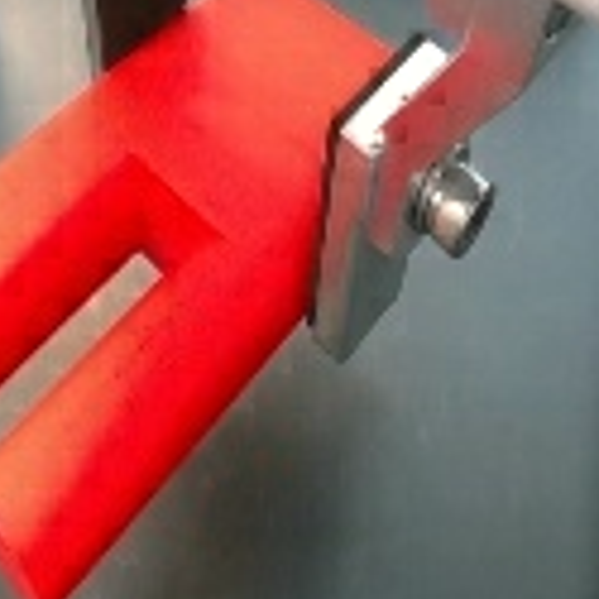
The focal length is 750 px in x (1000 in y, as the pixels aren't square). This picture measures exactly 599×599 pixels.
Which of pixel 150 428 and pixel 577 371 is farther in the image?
pixel 577 371

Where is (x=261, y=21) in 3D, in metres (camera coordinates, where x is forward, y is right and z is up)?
(0.161, -0.009, 0.044)

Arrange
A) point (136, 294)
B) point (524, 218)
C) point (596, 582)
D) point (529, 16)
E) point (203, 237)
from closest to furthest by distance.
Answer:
point (529, 16) → point (203, 237) → point (596, 582) → point (136, 294) → point (524, 218)

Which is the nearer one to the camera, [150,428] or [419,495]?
[150,428]

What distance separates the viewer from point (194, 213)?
0.134m

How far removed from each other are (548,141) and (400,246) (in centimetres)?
12.0

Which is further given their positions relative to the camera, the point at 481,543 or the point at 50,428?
the point at 481,543

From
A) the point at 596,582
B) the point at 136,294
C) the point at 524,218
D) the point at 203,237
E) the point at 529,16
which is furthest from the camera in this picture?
the point at 524,218

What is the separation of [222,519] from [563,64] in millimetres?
160

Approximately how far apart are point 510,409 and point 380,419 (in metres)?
0.031

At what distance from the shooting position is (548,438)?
7.13 inches

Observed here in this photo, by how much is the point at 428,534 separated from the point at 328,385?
0.116ft

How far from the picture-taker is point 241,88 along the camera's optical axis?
0.150 metres

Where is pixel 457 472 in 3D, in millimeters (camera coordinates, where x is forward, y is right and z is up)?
(175, 35, -30)

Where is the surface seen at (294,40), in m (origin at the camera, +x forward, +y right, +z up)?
(0.159, -0.001, 0.041)

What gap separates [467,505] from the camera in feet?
0.560

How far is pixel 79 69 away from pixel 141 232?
0.353ft

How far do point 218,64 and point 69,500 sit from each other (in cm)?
7.6

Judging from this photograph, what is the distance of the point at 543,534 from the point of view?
16.9cm

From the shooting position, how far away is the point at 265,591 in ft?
0.514

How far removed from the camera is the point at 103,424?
4.43 inches

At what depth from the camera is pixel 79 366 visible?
119mm

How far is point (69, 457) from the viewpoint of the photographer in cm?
10.9
